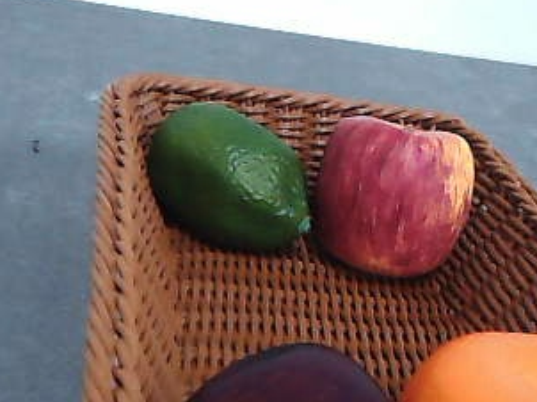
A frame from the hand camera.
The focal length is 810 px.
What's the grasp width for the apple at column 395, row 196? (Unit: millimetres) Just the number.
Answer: 68
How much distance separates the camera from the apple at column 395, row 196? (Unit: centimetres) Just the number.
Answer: 34.0
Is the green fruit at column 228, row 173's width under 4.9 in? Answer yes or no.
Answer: yes
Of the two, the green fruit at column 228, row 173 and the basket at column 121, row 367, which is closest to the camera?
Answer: basket
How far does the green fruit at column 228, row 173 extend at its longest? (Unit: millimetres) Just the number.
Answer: 83
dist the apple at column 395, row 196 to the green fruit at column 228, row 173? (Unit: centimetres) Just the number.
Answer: 7.2
